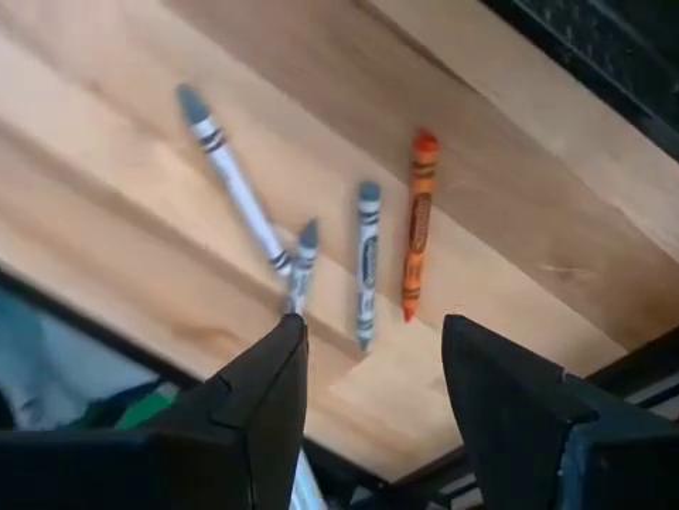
- pixel (x=498, y=391) observed depth: 7.7 cm
- far object pixel (x=483, y=71) vs pixel (x=323, y=184): pixel (x=323, y=184)
- range pixel (x=494, y=162) to pixel (x=498, y=391): 11.8 cm
- which nearer pixel (x=651, y=24) vs pixel (x=611, y=157): pixel (x=651, y=24)
- lens-to-pixel (x=163, y=30) distance: 16.5 cm
- pixel (x=494, y=162) range from camera: 17.4 cm
- true distance pixel (x=611, y=157) to pixel (x=651, y=24): 4.4 cm
